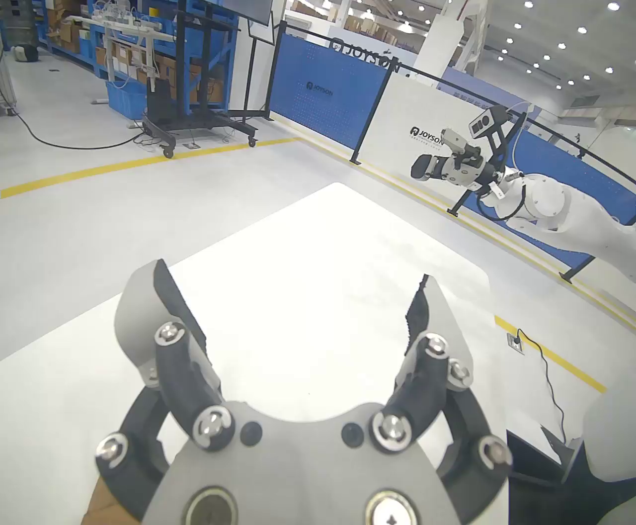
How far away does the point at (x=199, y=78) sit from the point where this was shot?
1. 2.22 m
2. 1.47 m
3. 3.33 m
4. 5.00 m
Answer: 1. 2.22 m
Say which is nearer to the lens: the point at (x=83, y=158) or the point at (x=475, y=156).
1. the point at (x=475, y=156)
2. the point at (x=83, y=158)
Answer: 1. the point at (x=475, y=156)
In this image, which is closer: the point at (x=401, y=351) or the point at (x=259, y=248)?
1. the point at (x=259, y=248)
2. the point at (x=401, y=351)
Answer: 2. the point at (x=401, y=351)
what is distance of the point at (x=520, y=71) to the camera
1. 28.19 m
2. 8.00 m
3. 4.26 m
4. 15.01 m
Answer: 3. 4.26 m
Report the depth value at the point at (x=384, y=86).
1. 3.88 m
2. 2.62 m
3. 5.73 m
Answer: 2. 2.62 m
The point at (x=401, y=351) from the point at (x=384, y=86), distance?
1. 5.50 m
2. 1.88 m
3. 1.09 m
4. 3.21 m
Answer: 4. 3.21 m
